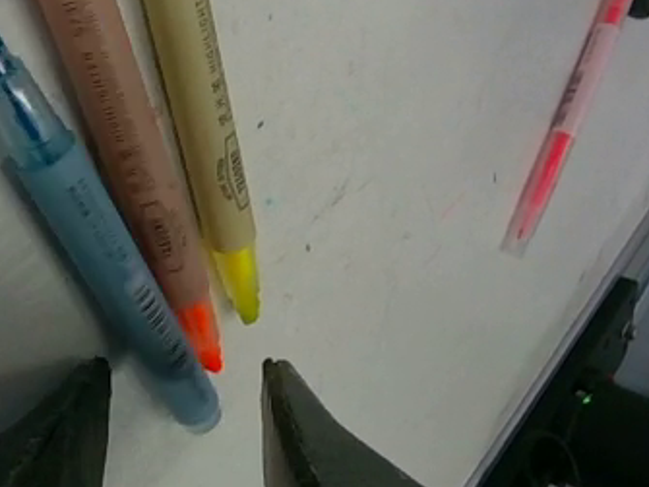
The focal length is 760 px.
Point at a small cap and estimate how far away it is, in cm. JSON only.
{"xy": [235, 266], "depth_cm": 16.4}
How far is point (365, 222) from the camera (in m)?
0.215
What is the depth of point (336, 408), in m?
0.235
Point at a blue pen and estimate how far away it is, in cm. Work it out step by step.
Position in the image: (59, 175)
Edges: (54, 234), (112, 203)
Size in the image = sqrt((112 - 54)^2 + (234 - 203)^2) = 66 px
True size: about 1.1 cm
Distance from the camera = focal length * true size / size in the image = 760 * 1.1 / 66 = 12.7 cm
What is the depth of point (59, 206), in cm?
12.6
